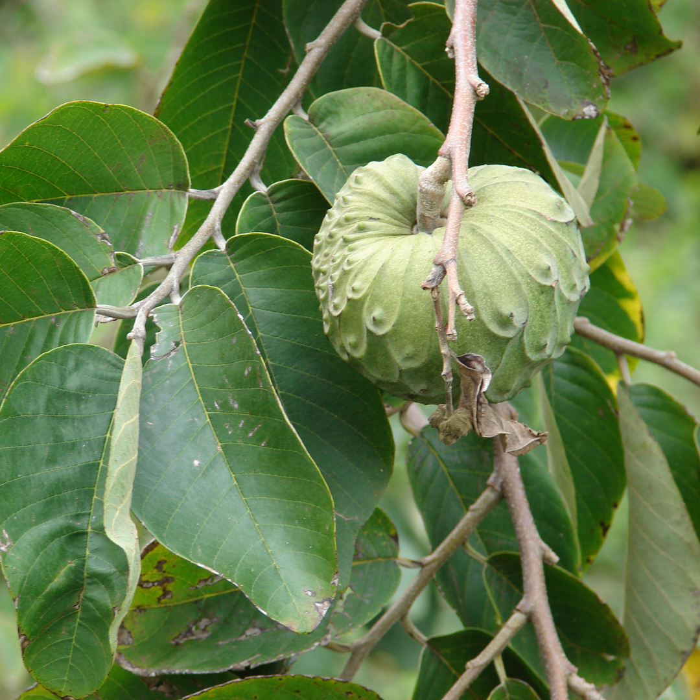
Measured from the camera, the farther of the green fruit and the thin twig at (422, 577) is the thin twig.
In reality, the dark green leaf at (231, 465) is 63 millimetres wide.
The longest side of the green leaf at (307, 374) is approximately 141 millimetres.
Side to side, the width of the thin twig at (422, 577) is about 7 millimetres.
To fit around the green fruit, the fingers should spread 100 millimetres.
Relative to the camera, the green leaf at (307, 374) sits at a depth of 422 millimetres.
